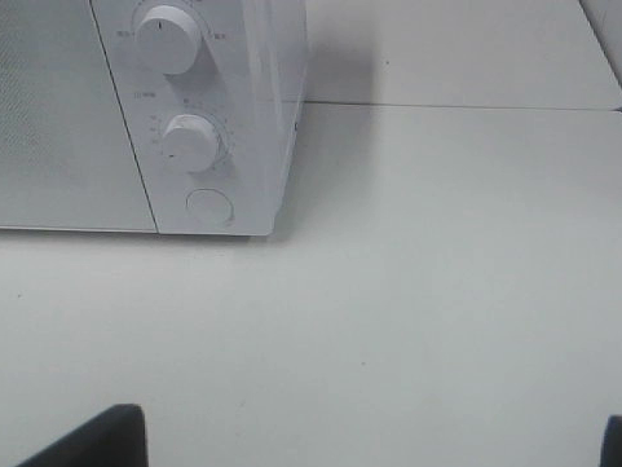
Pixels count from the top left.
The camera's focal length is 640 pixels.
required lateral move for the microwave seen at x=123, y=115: left
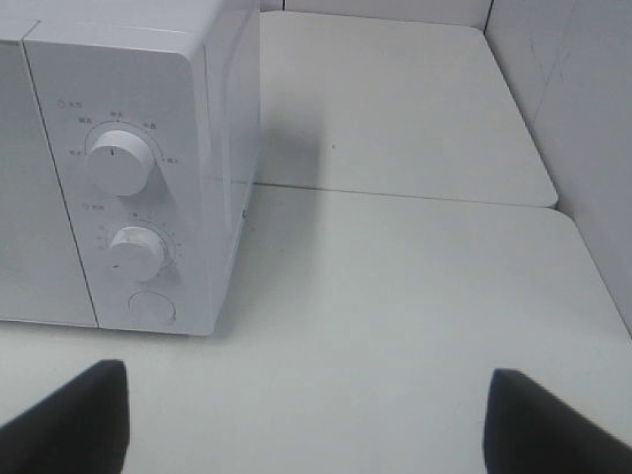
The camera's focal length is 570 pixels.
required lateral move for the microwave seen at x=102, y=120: left
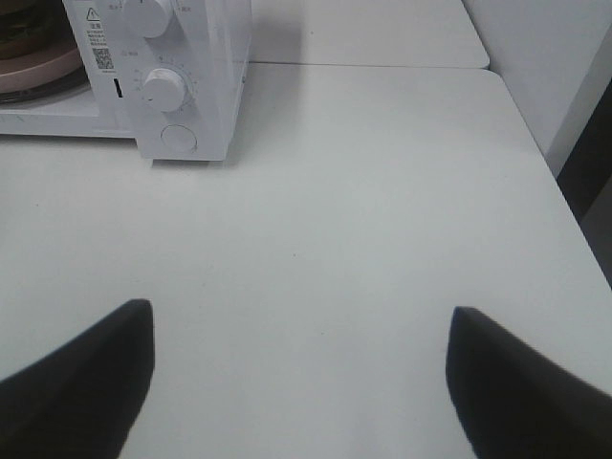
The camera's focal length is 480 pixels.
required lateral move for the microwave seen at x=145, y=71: left
